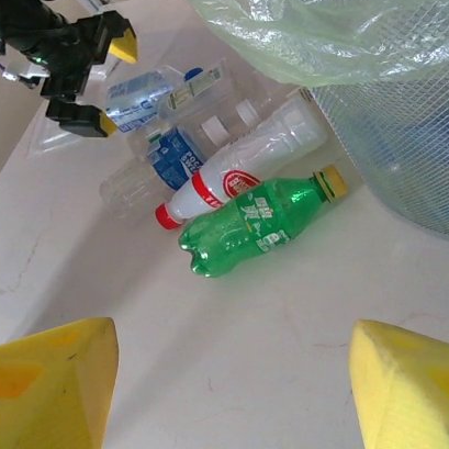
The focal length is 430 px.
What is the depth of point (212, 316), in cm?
41.9
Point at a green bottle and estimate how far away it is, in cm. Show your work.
Pixel: (269, 215)
Edge pixels: (192, 258), (340, 177)
Size in the image = sqrt((340 - 192)^2 + (258 - 177)^2) = 169 px
Actual size: about 15.6 cm
Depth = focal length * actual size / size in the image = 430 * 15.6 / 169 = 39.7 cm
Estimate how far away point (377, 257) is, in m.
0.37
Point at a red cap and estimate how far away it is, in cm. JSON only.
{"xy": [165, 219], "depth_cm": 47.8}
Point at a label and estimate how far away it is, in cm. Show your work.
Pixel: (177, 160)
Edge pixels: (155, 140), (191, 176)
Size in the image = sqrt((191 - 155)^2 + (176 - 140)^2) = 51 px
Actual size: about 5.7 cm
Depth = focal length * actual size / size in the image = 430 * 5.7 / 51 = 48.1 cm
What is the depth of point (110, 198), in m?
0.51
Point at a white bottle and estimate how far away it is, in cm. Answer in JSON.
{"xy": [293, 131], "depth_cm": 40.7}
